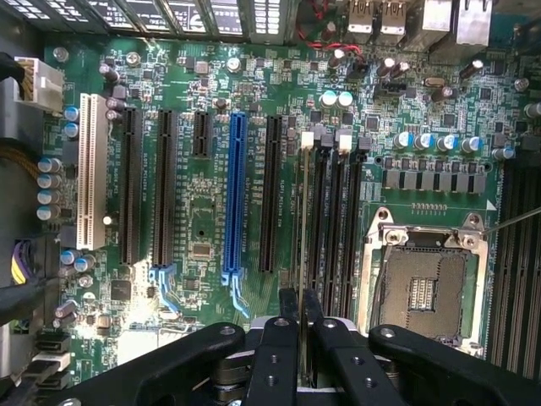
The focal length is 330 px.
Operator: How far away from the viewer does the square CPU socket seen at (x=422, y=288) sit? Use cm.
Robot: 20.0
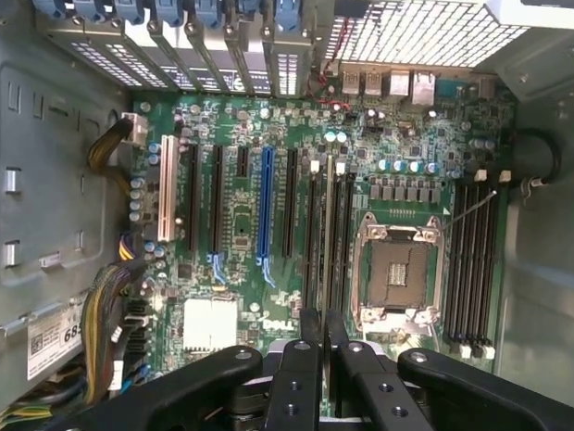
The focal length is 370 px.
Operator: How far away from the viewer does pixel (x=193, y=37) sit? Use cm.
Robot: 20.4
